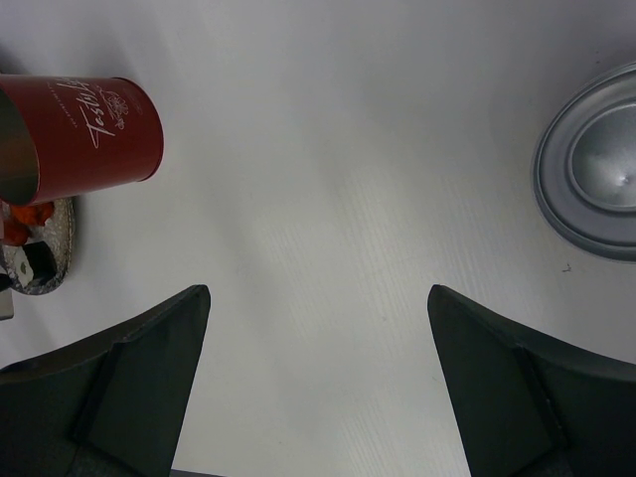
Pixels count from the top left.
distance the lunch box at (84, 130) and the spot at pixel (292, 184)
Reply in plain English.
The real-world distance between the lunch box at (84, 130) and the spot at pixel (292, 184) is approximately 0.143 meters.
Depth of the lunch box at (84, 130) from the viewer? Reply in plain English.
From the viewpoint of this photo, the lunch box at (84, 130) is 0.258 meters away.
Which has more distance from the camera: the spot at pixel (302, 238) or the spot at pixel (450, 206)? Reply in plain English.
In this photo, of the spot at pixel (450, 206) and the spot at pixel (302, 238), the more distant one is the spot at pixel (302, 238).
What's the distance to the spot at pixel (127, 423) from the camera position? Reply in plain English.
In this image, the depth of the spot at pixel (127, 423) is roughly 0.088 meters.
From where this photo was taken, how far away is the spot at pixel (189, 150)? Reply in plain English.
The picture puts the spot at pixel (189, 150) at a depth of 0.307 meters.
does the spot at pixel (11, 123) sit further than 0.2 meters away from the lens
Yes.
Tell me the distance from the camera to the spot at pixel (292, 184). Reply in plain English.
In camera coordinates, the spot at pixel (292, 184) has a depth of 0.275 meters.
